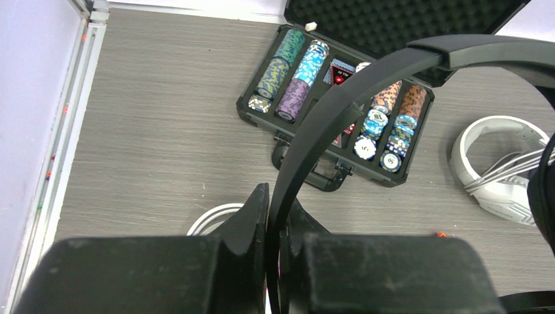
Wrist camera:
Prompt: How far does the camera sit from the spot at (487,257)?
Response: I'd estimate 52.8 centimetres.

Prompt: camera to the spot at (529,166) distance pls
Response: 48.2 centimetres, roughly.

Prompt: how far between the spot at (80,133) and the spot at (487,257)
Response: 80.3 centimetres or so.

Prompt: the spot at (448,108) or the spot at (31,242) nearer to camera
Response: The spot at (31,242) is closest.

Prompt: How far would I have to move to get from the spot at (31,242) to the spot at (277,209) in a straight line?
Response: The distance is about 60.9 centimetres.

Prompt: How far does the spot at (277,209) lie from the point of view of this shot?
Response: The camera is 9.5 centimetres from the spot at (277,209).

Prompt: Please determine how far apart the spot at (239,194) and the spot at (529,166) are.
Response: My estimate is 50.8 centimetres.

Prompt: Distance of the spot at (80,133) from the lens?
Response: Maybe 52.8 centimetres.

